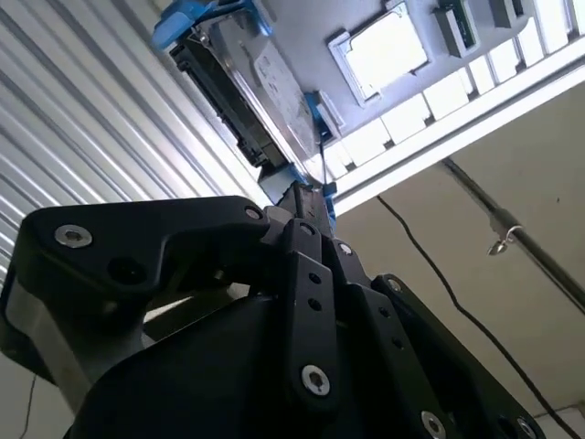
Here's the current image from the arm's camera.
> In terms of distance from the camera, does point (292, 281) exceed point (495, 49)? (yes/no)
No
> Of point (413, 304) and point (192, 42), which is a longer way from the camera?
point (192, 42)
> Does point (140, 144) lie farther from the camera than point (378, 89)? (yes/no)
Yes
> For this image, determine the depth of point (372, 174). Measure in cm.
34.4
